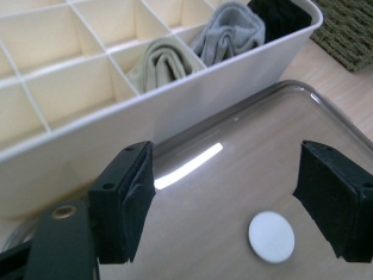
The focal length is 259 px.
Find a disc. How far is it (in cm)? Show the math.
Position in the image: (271, 236)
Edges: (271, 211), (271, 262)
Span in pixels = 262 − 211 = 51 px
Physical span ≈ 3.5 cm
Depth = focal length × physical span ÷ span in pixels = 259 × 3.5 ÷ 51 = 17.8 cm
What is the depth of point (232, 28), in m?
0.203
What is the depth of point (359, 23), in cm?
28.6
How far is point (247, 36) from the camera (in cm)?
18.6
